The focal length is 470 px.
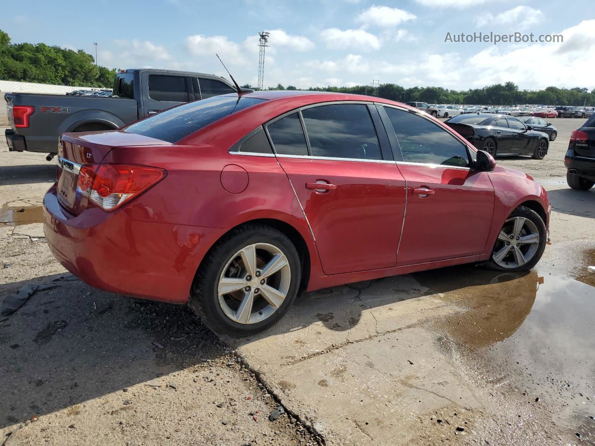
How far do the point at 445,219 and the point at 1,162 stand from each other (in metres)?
9.34

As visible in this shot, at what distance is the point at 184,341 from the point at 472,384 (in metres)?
1.80

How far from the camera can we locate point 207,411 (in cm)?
244

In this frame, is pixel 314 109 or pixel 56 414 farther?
pixel 314 109

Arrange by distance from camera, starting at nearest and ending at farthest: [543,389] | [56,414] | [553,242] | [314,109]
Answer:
[56,414]
[543,389]
[314,109]
[553,242]

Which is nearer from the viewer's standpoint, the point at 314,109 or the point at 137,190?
the point at 137,190

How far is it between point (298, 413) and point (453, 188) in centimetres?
239

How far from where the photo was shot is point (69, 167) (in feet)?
10.1

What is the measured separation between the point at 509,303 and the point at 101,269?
3291 mm

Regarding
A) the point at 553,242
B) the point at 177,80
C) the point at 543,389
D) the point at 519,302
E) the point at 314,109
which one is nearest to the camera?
the point at 543,389

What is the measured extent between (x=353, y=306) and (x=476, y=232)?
4.57 feet

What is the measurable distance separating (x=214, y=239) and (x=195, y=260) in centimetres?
17

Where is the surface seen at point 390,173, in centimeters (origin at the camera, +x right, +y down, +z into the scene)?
(71, -38, 364)

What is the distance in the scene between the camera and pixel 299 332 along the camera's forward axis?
3.33m

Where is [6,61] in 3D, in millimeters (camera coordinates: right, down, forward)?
(-47061, -26178, 76688)

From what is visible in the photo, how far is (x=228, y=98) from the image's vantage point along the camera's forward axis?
3725 mm

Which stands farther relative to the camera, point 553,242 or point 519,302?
point 553,242

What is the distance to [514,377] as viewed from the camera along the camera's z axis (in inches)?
116

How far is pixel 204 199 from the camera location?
2768 mm

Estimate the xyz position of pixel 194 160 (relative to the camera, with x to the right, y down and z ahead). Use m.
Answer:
(-0.61, -0.37, 2.80)

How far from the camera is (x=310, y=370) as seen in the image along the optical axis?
112 inches

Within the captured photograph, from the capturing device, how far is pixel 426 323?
3.61 metres

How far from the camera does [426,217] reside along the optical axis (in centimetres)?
387
